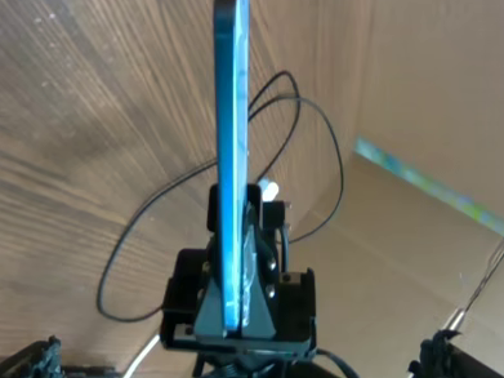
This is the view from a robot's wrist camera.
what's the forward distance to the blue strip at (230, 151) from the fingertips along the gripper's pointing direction around 8.8 cm
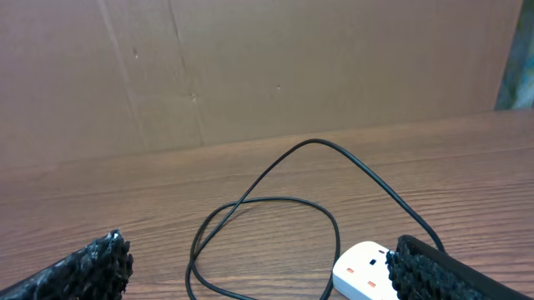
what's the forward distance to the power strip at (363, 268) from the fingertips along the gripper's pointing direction around 11.7 cm
